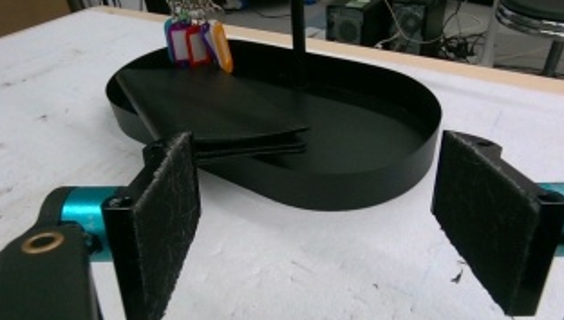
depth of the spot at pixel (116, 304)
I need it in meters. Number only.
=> 0.202
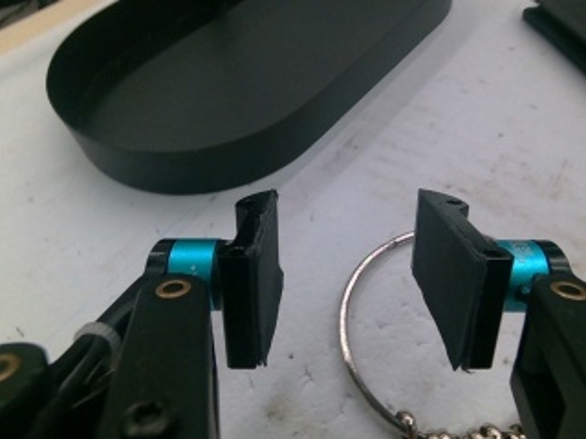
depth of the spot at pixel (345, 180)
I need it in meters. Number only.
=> 0.194
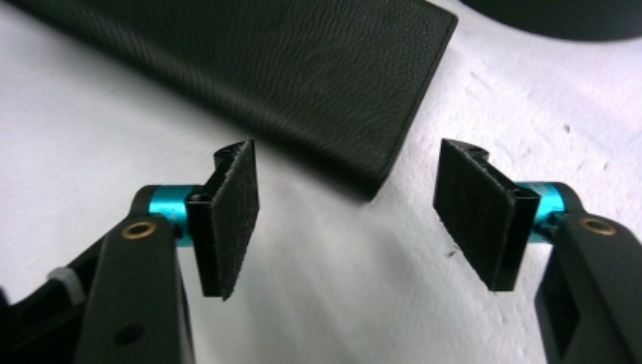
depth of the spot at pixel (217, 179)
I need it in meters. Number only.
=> 0.077
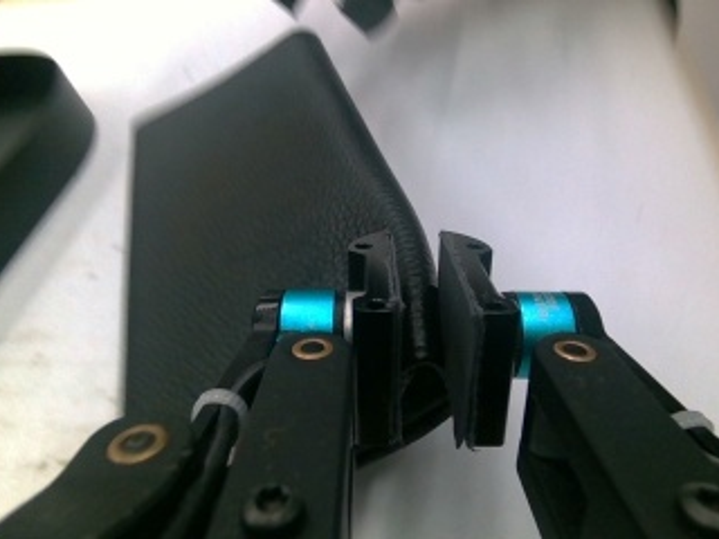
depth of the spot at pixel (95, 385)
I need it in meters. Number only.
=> 0.162
